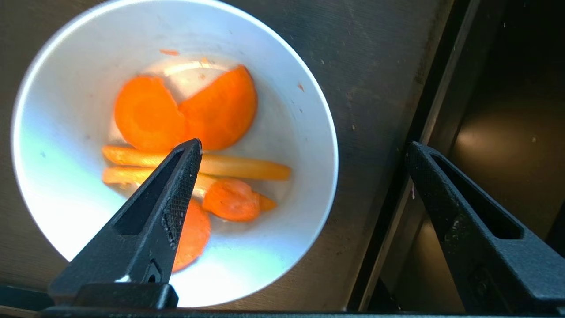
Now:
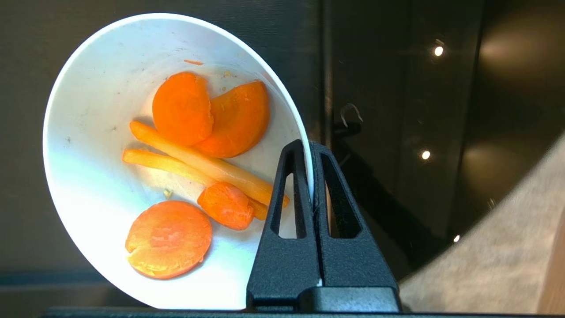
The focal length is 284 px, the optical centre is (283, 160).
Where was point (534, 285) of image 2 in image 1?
out of view
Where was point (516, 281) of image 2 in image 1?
out of view
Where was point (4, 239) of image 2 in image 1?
out of view
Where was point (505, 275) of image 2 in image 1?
out of view
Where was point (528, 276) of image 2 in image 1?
out of view
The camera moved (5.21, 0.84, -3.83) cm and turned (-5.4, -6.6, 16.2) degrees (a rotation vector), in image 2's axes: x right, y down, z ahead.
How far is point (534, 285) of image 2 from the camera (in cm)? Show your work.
Match in image 1: out of view, so can't triangulate
Depth ≈ 74.6 cm
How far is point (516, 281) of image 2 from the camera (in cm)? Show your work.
Match in image 1: out of view, so can't triangulate
Depth ≈ 74.1 cm
